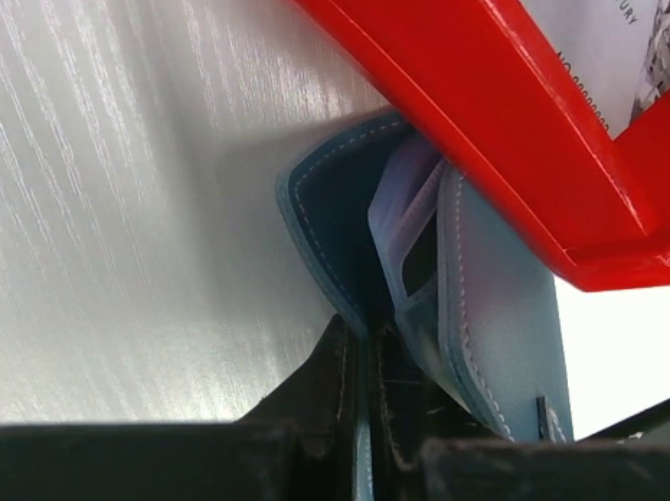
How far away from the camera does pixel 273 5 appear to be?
0.358ft

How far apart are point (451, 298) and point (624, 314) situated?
127mm

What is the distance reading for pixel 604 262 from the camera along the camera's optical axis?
0.365 ft

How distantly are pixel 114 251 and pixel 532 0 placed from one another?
0.108m

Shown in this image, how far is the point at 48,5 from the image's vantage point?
0.096 meters

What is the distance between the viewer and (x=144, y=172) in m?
0.114

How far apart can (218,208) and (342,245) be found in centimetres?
2.8

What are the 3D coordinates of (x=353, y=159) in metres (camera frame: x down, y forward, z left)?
(-0.021, 0.128, -0.004)

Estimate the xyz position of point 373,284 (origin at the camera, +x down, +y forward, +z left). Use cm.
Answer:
(0.8, 12.9, -0.9)

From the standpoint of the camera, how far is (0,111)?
10.1 cm

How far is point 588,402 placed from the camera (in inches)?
8.45

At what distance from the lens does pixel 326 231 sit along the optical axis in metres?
0.127

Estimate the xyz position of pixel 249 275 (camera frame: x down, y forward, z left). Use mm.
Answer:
(6, 134, 20)

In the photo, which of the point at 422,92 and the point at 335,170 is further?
the point at 335,170

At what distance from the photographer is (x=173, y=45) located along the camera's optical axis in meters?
0.106

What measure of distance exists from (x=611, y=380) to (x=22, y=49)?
0.217 meters

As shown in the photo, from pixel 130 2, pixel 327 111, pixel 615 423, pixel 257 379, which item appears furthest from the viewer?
pixel 615 423

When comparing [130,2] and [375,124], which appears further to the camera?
[375,124]

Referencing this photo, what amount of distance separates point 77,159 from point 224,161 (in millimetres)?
28

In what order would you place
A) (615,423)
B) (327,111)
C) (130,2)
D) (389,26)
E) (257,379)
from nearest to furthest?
(389,26) < (130,2) < (327,111) < (257,379) < (615,423)

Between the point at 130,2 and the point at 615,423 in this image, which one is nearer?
the point at 130,2

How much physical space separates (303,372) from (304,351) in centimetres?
4.8

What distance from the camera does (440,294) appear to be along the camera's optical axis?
0.346ft
